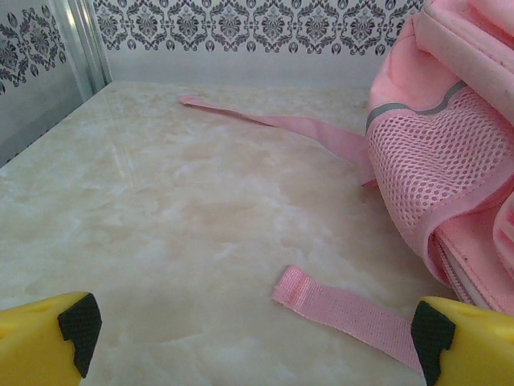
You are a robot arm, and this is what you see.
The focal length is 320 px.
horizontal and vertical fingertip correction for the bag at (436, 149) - Right by 98 mm; up by 20 mm
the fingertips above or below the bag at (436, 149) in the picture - Below
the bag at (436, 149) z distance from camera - 170 mm
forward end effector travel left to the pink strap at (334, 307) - 64 mm
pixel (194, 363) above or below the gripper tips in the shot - Below
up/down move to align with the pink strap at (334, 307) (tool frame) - Down by 63 mm
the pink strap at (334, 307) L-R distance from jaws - Right by 46 mm
